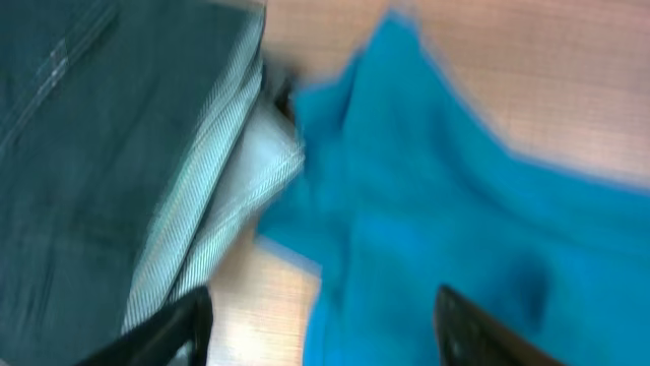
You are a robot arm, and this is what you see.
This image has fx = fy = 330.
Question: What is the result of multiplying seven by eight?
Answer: Seven multiplied by eight equals fifty-six.

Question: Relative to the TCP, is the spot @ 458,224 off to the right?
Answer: Yes.

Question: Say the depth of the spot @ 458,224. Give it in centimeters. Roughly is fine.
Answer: 30 centimeters.

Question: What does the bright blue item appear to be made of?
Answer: Soft fabric

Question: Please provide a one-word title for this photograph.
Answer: Fabrics

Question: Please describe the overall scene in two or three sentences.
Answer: A crumpled bright blue cloth lies on a light brown, wood-like surface, beside a dark item with pale, finely striped edges on the left. The dark tips of a gripper are visible along the bottom edge. The image is rather blurry.

